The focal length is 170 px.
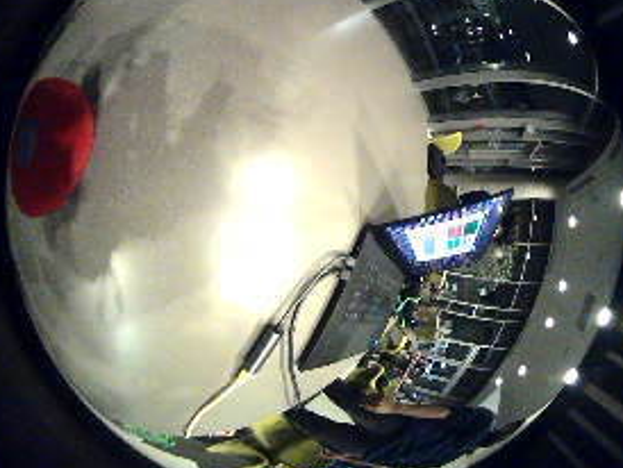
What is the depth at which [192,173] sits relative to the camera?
0.103m

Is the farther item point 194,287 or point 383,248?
point 383,248

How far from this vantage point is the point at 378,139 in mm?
271

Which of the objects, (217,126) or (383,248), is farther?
(383,248)

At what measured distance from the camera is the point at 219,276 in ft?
0.445

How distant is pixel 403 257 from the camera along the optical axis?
0.365m

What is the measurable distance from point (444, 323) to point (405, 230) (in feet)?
20.211

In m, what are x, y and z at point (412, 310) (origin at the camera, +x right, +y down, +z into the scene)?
(0.332, 0.271, 0.510)

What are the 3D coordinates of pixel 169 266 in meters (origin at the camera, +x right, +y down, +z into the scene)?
(-0.105, 0.030, 0.106)

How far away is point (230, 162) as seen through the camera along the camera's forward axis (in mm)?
120

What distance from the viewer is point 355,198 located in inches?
9.85

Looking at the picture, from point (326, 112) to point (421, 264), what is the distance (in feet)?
1.394

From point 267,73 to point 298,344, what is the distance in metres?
0.326

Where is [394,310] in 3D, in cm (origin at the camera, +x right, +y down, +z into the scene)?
(26.5, 26.0, 51.5)

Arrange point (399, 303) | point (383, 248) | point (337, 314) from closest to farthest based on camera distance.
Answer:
point (337, 314)
point (383, 248)
point (399, 303)

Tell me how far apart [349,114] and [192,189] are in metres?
0.222

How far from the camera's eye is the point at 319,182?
19.1 centimetres

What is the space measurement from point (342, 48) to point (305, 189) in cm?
24.0

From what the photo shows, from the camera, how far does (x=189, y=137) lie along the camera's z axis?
0.093 meters

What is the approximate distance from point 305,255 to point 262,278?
0.057m

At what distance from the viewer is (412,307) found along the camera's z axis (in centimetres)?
51.5

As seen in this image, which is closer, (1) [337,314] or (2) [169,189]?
(2) [169,189]

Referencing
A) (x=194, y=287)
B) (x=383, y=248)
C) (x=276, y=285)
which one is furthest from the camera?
(x=383, y=248)
